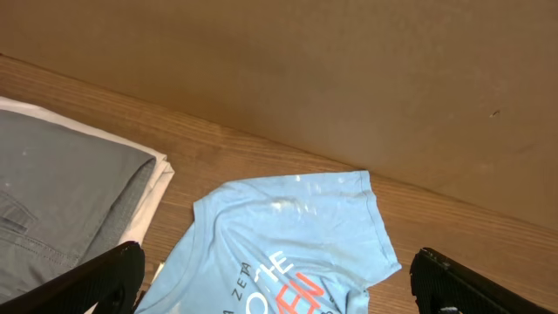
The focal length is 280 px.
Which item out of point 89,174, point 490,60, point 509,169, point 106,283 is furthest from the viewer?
point 509,169

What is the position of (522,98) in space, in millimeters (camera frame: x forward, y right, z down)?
(324, 280, -68)

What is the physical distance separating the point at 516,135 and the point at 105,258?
48.0 cm

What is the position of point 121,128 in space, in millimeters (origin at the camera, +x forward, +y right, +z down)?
(466, -263, -48)

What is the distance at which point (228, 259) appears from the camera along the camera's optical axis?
1.373 ft

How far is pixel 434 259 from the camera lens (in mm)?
83

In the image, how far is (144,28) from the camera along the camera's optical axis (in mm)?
348

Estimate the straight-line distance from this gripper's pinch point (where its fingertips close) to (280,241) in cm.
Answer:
36.6

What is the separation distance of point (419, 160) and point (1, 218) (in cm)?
58.5

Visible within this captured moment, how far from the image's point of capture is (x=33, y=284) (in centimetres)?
29.2

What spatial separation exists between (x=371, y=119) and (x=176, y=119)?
1.081 feet

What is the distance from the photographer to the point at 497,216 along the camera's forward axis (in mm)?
598

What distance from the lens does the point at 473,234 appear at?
56.1cm

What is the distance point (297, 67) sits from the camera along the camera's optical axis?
354 millimetres

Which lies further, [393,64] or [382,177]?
[382,177]

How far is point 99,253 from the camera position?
13.56 inches

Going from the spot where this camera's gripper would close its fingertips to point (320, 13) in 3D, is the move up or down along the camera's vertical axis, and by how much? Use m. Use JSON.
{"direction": "up", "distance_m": 0.178}

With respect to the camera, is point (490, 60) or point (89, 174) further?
point (89, 174)

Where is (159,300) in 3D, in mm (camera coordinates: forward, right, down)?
(372, -161, 189)

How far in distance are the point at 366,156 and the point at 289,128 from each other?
0.496 feet

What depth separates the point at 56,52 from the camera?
42.9cm

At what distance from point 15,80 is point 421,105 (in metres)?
0.623

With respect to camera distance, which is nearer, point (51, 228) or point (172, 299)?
point (51, 228)

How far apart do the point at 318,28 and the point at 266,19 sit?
0.057 meters

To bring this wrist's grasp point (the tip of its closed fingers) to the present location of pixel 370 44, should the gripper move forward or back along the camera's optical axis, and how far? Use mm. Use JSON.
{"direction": "forward", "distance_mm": 206}

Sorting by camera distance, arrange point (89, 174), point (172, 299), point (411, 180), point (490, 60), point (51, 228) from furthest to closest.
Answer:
point (411, 180), point (172, 299), point (89, 174), point (51, 228), point (490, 60)

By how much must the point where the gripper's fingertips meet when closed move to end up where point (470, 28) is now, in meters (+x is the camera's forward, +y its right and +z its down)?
(0.169, 0.180, -0.156)
